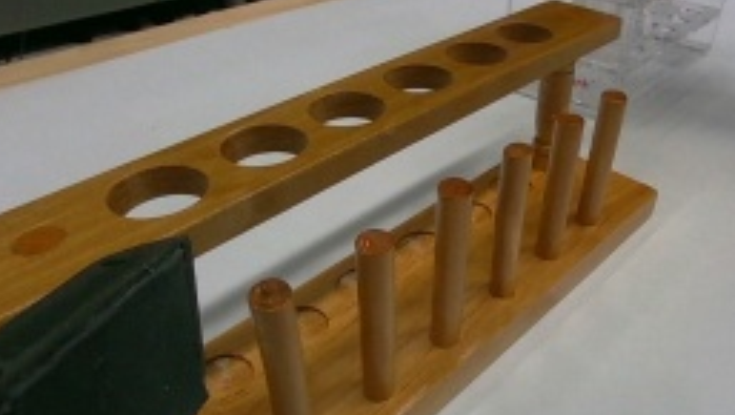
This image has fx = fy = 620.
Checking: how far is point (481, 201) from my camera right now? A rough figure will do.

It's 0.26 metres away.

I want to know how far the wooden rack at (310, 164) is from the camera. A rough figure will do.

About 0.16 metres from the camera.

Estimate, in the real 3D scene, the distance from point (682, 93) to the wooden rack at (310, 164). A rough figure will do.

0.32 metres or so.

